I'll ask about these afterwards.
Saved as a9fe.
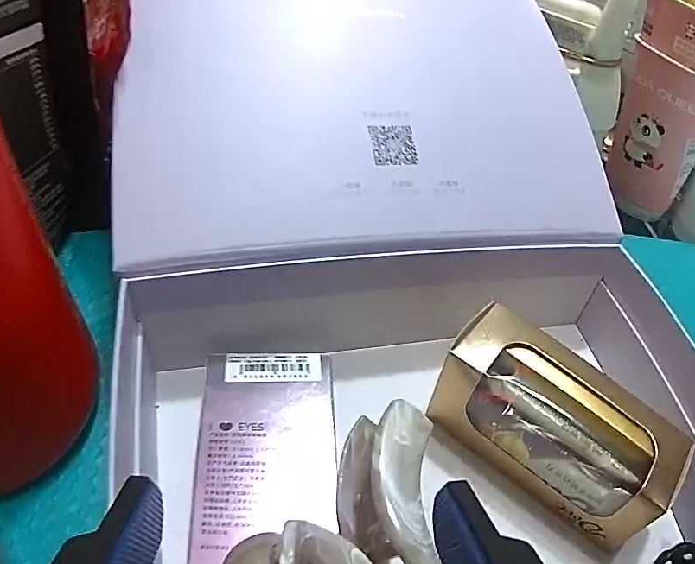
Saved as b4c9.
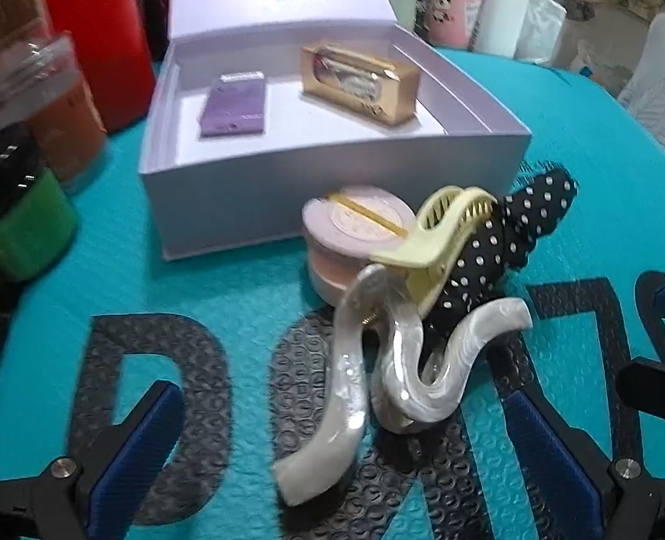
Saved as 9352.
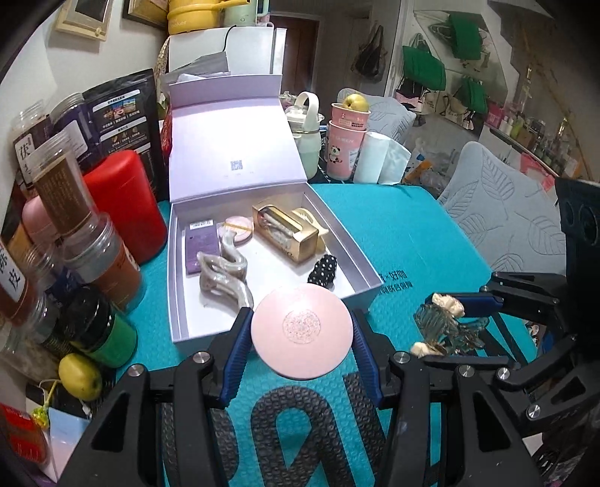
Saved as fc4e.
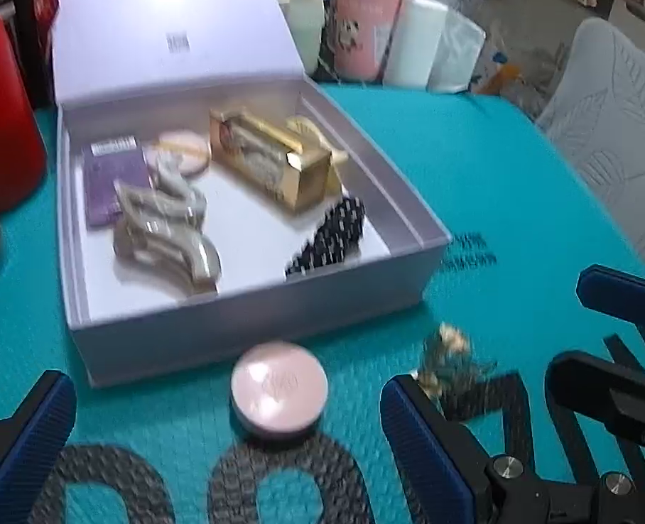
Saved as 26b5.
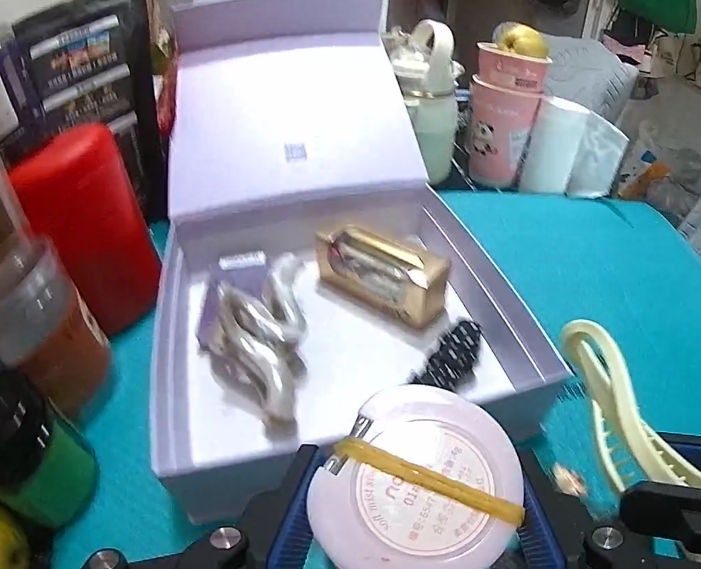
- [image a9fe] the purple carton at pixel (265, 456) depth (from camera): 17.8 centimeters
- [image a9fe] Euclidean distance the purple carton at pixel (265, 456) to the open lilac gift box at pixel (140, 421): 4.6 centimeters
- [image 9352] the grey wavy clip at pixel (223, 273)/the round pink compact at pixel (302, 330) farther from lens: the grey wavy clip
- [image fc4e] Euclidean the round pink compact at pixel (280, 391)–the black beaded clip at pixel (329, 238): 11.5 centimeters
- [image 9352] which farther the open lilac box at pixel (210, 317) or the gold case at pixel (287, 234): the gold case
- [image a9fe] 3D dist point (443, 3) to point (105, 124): 18.4 centimeters
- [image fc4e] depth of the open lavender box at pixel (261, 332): 23.9 centimeters
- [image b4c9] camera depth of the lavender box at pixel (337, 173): 19.2 centimeters
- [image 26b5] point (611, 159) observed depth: 42.3 centimeters
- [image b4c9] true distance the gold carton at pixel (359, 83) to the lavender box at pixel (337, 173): 13.9 centimeters
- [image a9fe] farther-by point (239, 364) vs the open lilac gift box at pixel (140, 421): 3.9 centimeters
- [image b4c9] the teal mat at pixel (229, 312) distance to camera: 18.4 centimeters
